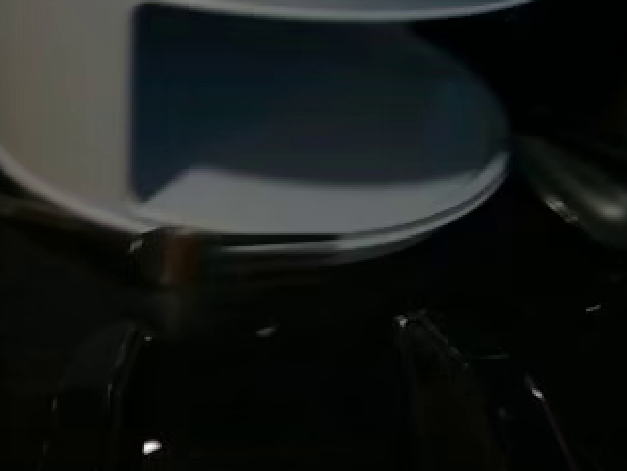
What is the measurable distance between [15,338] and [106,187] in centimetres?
6.8

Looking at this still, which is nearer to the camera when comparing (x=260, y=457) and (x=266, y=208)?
(x=260, y=457)

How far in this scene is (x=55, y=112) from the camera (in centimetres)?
28.2

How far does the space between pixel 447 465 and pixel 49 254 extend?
0.215 metres

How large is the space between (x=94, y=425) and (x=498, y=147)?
29.7 cm

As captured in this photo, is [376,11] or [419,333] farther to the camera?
[376,11]

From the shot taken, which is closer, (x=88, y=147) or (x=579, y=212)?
(x=88, y=147)

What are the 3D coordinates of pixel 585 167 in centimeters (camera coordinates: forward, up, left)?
(37.5, 2.9, -11.6)

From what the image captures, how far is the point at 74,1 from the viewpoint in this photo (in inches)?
10.18

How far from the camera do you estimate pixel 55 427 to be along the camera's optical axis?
77 millimetres

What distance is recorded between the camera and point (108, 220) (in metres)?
0.287

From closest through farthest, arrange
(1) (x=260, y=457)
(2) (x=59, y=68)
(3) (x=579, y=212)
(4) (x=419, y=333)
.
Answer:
(4) (x=419, y=333)
(1) (x=260, y=457)
(2) (x=59, y=68)
(3) (x=579, y=212)

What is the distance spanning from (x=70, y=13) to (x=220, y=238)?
0.089 metres

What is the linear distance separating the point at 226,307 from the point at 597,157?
199mm

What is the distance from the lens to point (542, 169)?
365 millimetres

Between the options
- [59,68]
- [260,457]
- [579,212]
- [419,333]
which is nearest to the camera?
[419,333]

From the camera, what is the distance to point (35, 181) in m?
0.298

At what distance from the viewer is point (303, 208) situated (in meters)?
0.292

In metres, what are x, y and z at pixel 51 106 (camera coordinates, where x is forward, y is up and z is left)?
(0.282, 0.045, 0.092)

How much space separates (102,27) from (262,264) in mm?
95

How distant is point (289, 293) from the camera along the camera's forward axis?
28.0 cm

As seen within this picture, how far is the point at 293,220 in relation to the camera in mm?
287

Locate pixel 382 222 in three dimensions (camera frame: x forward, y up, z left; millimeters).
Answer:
(296, 5, -24)
